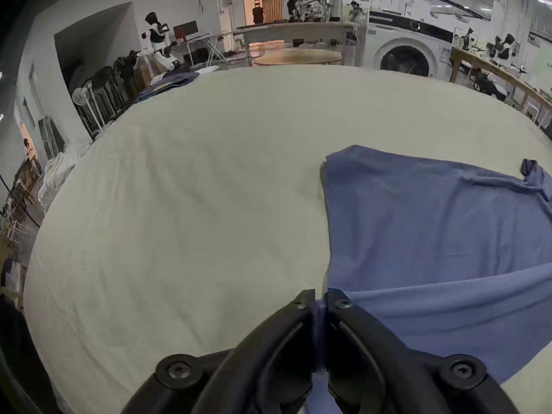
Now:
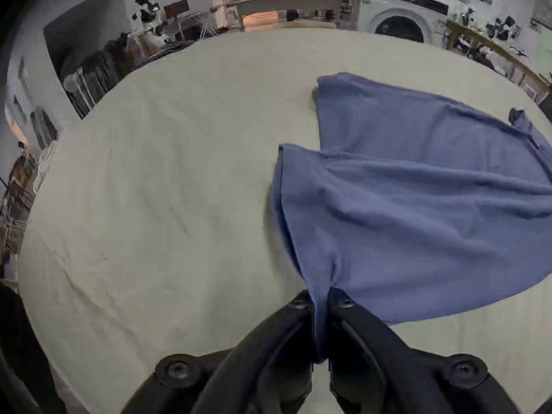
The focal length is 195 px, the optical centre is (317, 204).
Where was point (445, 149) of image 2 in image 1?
[459, 235]
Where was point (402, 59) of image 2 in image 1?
[412, 106]
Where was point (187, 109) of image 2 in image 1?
[183, 182]
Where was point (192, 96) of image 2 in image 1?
[187, 162]
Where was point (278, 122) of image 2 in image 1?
[281, 218]
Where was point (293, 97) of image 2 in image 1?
[297, 176]
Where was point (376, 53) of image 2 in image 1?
[385, 100]
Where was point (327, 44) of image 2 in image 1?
[333, 88]
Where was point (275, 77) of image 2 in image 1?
[277, 141]
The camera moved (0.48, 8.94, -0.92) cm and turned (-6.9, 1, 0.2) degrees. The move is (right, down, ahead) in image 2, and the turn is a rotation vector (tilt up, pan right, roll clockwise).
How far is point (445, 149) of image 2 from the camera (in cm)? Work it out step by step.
In image 1: (459, 235)
Lens distortion: too large to triangulate
Depth: about 22.1 cm
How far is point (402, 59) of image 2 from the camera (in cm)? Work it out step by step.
In image 1: (412, 106)
Lens distortion: too large to triangulate
Depth: about 39.4 cm
